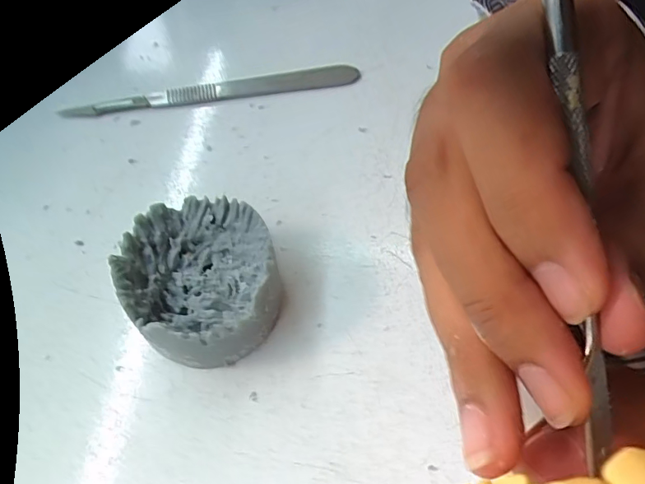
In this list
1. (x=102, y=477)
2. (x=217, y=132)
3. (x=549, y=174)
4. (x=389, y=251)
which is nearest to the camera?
(x=549, y=174)

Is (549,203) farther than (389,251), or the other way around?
(389,251)

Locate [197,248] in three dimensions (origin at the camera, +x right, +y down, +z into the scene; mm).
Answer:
(-44, 2, 172)

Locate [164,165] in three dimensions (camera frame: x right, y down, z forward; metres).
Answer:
(-0.067, -0.033, 0.208)

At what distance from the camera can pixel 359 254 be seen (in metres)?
0.184

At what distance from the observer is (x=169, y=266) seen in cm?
16.7

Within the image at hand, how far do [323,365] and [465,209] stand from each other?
9.1 centimetres

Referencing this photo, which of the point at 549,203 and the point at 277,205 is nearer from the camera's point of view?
the point at 549,203

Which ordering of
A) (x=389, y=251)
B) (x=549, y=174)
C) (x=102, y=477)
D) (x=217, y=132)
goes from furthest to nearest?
(x=217, y=132) > (x=389, y=251) > (x=102, y=477) > (x=549, y=174)

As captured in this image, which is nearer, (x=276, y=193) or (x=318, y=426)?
(x=318, y=426)

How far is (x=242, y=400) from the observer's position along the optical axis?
0.509ft

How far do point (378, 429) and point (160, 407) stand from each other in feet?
0.225

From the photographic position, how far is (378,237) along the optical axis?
188 mm

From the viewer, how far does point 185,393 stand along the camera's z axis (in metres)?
0.156

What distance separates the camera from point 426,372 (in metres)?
0.160

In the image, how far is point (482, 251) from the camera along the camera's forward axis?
0.085 m

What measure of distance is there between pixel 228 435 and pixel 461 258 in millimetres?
99

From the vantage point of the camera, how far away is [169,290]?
165 mm

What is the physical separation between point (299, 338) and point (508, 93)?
4.39 inches

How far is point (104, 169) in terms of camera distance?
207mm

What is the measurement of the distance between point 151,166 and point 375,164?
95 mm

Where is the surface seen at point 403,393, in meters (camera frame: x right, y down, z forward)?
(0.026, 0.049, 0.156)

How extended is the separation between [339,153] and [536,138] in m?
0.141
